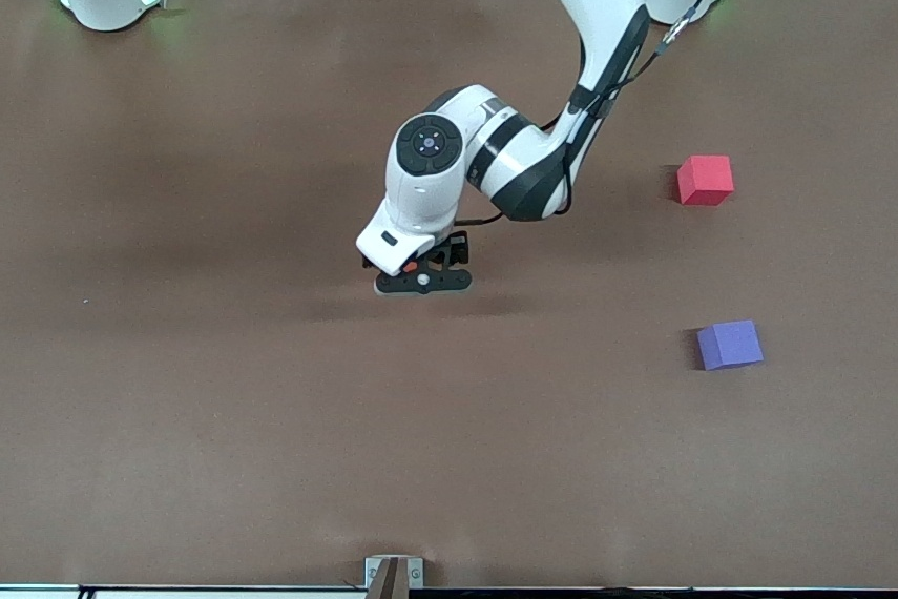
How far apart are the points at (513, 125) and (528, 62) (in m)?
0.55
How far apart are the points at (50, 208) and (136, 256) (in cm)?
17.9
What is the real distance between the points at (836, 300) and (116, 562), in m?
1.15
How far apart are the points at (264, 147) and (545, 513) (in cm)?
73.7
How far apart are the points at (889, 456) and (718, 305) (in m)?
0.31
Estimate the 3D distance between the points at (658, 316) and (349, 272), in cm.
49.1
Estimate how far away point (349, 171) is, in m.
1.19
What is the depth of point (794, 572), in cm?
95.2
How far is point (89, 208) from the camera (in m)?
1.17
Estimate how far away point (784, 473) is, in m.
1.00
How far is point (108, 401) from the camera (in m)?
1.05
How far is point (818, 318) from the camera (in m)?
1.08
